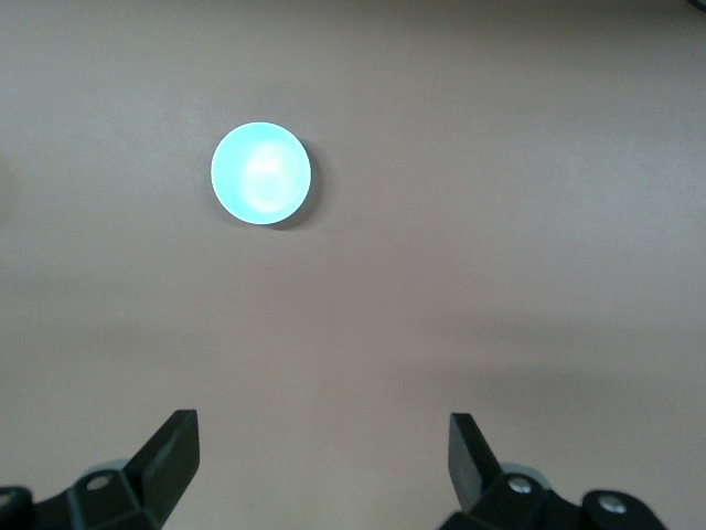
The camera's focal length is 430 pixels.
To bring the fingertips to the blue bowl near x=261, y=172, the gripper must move 10.5 cm left, 13.4 cm up and 40.0 cm forward.
